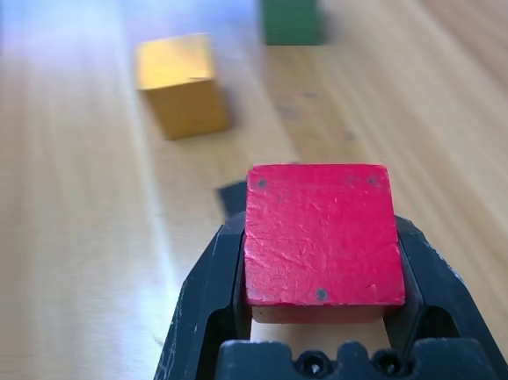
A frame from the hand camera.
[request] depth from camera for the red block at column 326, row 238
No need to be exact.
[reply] Maybe 4 inches.
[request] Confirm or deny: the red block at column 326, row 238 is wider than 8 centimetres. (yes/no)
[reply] No.
